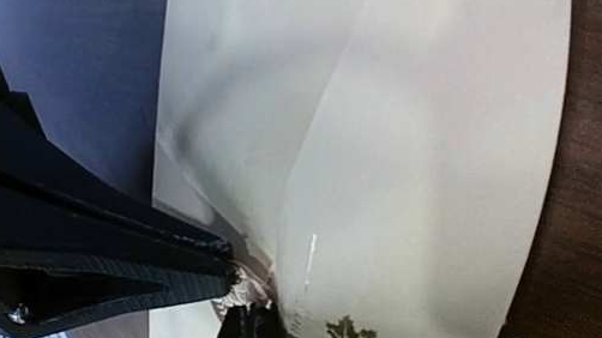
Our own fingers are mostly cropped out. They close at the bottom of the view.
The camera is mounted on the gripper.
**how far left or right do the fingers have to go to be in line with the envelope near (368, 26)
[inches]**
0.9 inches right

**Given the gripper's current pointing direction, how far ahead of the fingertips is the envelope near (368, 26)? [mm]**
10 millimeters

